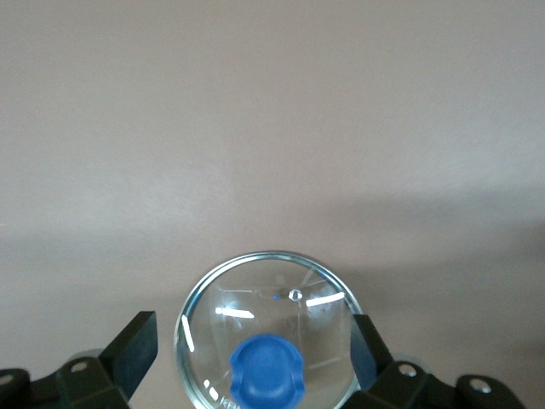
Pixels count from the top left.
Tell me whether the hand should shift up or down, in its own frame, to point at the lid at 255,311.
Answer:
down
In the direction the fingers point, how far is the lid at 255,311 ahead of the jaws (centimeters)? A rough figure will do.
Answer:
13
